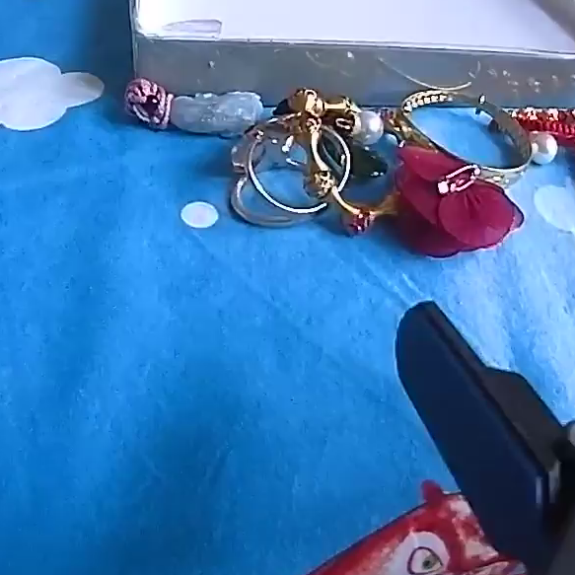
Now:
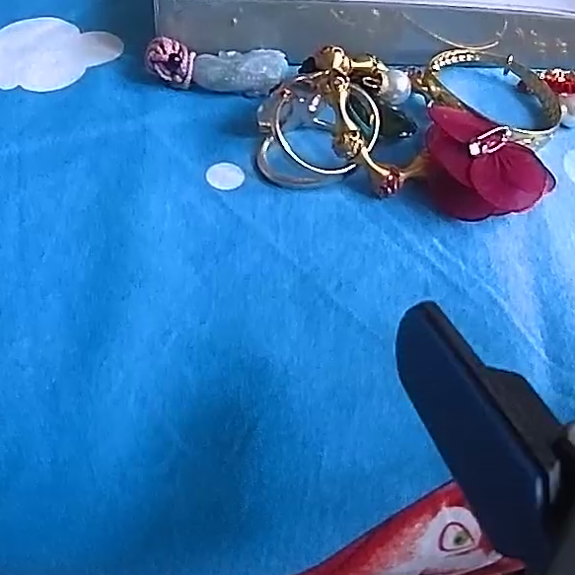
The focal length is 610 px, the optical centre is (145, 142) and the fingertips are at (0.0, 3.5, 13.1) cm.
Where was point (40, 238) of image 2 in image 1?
[20, 271]
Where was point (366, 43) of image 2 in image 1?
[340, 85]
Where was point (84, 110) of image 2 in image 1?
[64, 150]
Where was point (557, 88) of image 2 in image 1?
[528, 126]
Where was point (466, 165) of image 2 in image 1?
[435, 203]
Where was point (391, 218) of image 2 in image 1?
[361, 255]
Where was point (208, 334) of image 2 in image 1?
[183, 367]
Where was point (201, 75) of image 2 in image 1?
[178, 116]
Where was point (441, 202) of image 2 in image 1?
[411, 239]
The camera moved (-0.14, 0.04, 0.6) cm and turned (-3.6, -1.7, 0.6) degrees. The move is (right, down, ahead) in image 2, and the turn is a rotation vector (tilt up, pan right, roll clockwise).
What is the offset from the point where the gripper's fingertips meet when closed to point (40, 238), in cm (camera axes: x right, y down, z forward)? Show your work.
Match in image 1: (20, 271)
Lens distortion: small
With the camera's turn undone = (20, 271) rotated by (3.6, 1.7, -0.6) degrees = (41, 232)
Disparity in y = 232 - 238 = -6 px, too small to triangulate
Depth by eye ≈ 18.2 cm
Right of the camera = (x - centre x) × depth / focal length = (40 - 145) × 18.2 / 610 = -3.1 cm
Down from the camera = (y - centre y) × depth / focal length = (238 - 142) × 18.2 / 610 = 2.9 cm
Offset = (right, down, depth) - fingertips = (-3.1, 2.9, 18.2) - (0.0, 3.5, 13.1) = (-3.1, -0.6, 5.1) cm
If I closed now, would that point be between the fingertips? no
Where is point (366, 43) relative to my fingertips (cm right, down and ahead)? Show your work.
Match in image 1: (340, 85)
Lens distortion: too large to triangulate
Depth by eye ≈ 23.4 cm
Right of the camera ≈ 8.9 cm
Down from the camera ≈ -4.0 cm
Offset = (right, down, depth) - fingertips = (8.9, -4.0, 23.4) - (0.0, 3.5, 13.1) = (8.9, -7.5, 10.3) cm
If I closed now, would that point be between the fingertips? no
